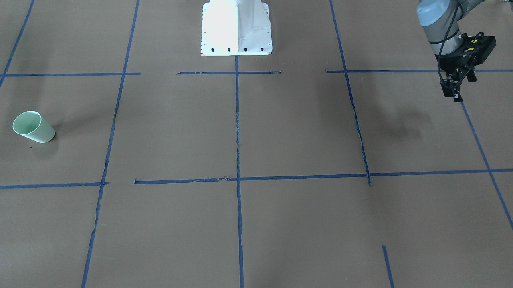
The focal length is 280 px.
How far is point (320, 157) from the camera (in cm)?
88.0
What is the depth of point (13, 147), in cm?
84.5
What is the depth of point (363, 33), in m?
1.11
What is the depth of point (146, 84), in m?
0.96
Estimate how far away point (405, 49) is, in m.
1.08
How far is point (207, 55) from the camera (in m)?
1.02
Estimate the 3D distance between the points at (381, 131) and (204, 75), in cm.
63.8
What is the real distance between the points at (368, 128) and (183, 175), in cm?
62.2
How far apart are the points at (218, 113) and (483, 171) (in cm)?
87.4
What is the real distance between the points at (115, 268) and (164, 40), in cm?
79.0
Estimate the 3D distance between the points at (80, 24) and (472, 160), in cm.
147.6
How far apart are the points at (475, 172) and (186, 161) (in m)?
0.91
